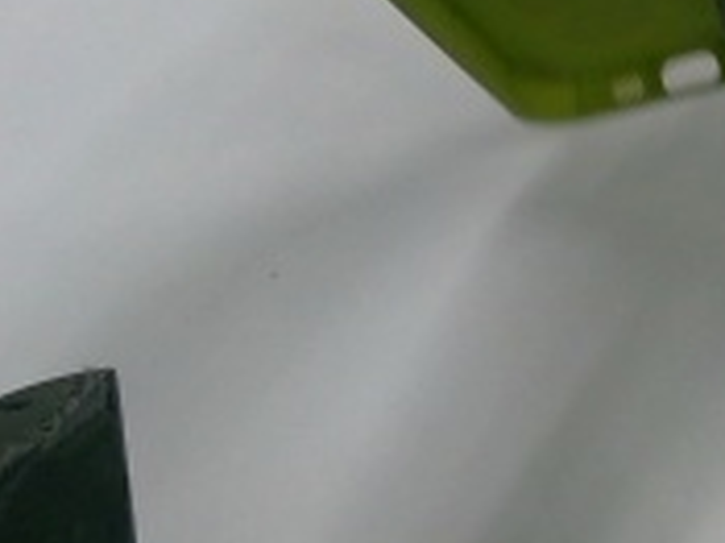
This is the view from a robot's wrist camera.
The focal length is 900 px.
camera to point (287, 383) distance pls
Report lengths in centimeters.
~20 cm
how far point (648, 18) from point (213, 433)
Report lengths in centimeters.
~12 cm
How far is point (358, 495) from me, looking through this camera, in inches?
~7 in
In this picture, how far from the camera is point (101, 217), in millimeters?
~219 mm
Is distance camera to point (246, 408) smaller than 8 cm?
no
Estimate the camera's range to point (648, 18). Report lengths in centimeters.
~17 cm
